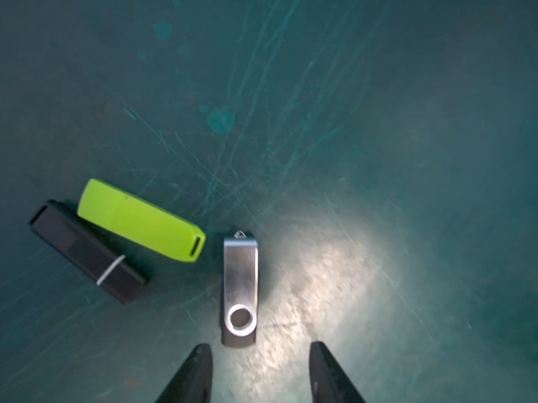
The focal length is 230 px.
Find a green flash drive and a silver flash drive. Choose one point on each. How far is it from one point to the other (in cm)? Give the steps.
Green flash drive: at (141, 221), depth ≈ 10.7 cm
Silver flash drive: at (240, 285), depth ≈ 11.6 cm
Difference across the image ≈ 5.6 cm
Depth difference = 11.6 − 10.7 = 0.9 cm
Straight-line distance = √(difference across the image² + depth difference²) = √(5.6² + 0.9²) = 5.7 cm
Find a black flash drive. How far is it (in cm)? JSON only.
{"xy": [86, 251], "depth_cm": 10.6}
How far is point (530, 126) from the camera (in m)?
0.133
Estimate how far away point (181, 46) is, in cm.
10.7
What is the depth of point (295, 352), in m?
0.134
